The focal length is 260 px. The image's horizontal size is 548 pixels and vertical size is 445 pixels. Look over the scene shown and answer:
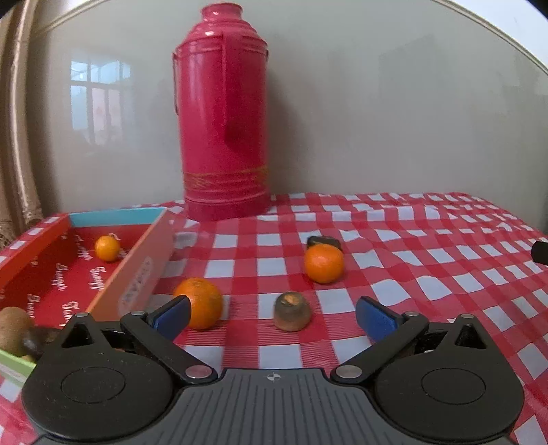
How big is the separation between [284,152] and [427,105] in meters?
0.364

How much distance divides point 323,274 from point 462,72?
2.136ft

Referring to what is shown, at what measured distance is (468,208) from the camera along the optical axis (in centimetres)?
44.2

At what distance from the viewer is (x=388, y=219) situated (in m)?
0.377

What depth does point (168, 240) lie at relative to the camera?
0.930 ft

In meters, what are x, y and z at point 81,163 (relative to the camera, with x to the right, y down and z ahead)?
(-0.462, -0.175, 0.466)

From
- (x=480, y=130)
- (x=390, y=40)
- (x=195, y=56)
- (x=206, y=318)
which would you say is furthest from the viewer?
(x=480, y=130)

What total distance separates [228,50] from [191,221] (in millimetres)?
255

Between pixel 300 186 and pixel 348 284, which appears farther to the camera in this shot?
pixel 300 186

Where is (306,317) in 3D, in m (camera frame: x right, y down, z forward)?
(0.024, 0.062, 0.188)

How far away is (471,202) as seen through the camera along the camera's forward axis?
483mm

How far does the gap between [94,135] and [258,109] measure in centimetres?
40.0

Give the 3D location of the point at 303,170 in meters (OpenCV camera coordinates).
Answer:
(0.060, -0.137, 0.513)

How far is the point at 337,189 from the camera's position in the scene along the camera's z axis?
0.533m

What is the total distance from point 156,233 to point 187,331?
0.110m

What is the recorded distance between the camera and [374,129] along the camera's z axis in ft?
1.583

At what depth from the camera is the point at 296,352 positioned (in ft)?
0.564

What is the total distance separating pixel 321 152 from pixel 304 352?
42.3cm

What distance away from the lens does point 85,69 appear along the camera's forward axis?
0.371m

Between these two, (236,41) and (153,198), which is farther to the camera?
(153,198)

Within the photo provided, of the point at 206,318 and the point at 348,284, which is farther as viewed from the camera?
the point at 348,284

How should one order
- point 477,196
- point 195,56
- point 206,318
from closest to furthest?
1. point 206,318
2. point 195,56
3. point 477,196

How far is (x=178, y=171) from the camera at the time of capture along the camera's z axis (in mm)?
498
